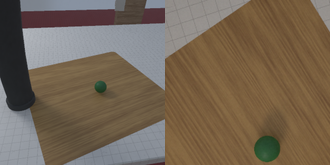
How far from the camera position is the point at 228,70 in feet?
1.343

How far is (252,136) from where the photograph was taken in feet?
1.294

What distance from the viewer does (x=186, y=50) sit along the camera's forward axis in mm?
425

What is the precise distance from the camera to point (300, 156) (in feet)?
1.235
